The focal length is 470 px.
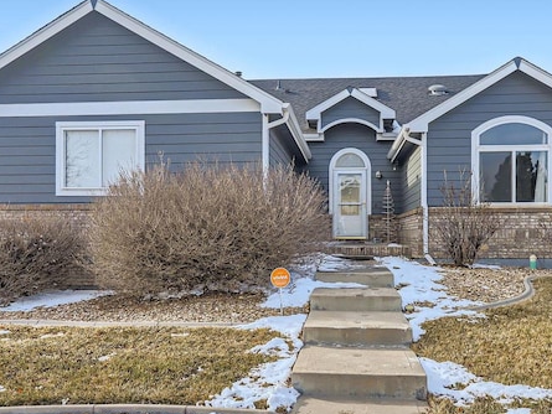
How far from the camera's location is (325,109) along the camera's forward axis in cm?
1349

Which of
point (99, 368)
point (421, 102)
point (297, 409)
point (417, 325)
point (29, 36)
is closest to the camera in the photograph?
point (297, 409)

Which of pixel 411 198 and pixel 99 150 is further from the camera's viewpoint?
pixel 411 198

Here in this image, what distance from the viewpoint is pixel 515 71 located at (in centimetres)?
955

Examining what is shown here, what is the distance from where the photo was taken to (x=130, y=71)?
9503mm

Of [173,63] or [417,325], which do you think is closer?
[417,325]

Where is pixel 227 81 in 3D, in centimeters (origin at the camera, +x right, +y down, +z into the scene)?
(-92, -243, 910)

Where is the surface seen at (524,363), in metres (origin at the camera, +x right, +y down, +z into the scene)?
(2.25, 1.42, 4.20)

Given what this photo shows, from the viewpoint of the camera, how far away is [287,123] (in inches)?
379

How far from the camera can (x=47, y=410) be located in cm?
369

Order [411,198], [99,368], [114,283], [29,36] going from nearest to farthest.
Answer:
[99,368], [114,283], [29,36], [411,198]

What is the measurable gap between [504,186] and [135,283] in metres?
7.61

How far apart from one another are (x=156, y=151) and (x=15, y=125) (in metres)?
2.96

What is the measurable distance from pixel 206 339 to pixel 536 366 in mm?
3222

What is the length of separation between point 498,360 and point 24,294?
703 cm

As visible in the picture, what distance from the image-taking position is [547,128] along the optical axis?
9.59 m

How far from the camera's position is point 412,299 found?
6380 millimetres

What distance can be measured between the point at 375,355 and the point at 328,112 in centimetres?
1001

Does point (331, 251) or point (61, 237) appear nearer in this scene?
point (61, 237)

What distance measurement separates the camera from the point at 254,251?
6.92 metres

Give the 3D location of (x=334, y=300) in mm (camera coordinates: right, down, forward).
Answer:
(761, 1207, 6114)

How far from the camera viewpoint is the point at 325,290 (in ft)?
21.6

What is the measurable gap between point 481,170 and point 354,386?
291 inches
